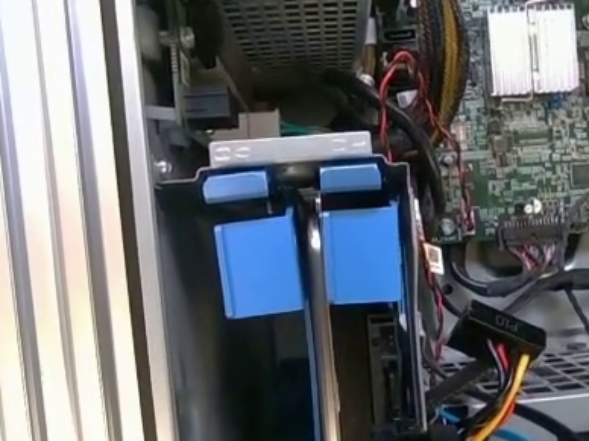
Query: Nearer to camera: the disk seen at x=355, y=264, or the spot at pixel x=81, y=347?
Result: Should be the disk seen at x=355, y=264.
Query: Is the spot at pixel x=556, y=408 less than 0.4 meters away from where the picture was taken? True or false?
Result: True
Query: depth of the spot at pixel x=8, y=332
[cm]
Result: It's 33.5 centimeters away.
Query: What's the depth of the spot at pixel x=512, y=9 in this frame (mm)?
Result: Around 302 millimeters.
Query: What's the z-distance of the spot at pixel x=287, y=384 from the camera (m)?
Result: The depth is 0.306 meters.
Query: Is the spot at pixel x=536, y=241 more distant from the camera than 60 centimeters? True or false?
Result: False
